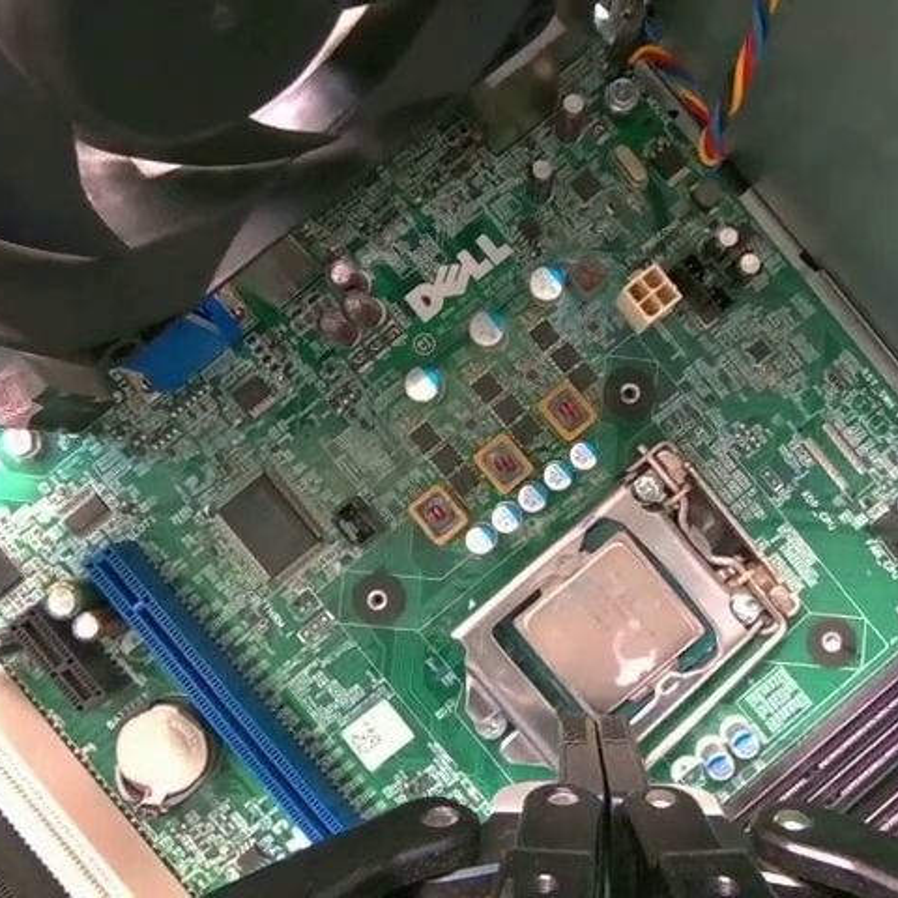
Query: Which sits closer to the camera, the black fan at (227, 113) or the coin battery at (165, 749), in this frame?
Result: black fan
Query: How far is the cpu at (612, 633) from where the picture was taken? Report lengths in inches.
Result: 6.3
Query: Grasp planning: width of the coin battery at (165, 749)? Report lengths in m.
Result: 0.022
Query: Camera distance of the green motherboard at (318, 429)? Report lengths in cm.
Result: 16.5
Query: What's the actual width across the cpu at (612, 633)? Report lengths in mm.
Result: 32
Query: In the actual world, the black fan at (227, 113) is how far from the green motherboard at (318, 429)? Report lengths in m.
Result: 0.088
